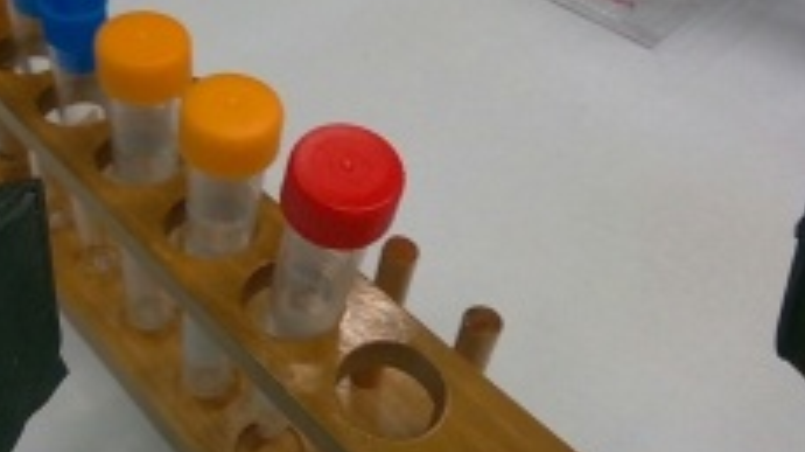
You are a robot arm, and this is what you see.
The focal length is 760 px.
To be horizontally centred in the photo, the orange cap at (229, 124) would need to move right.
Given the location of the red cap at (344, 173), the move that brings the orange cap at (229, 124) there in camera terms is 23mm right, 10mm down and 19mm back.
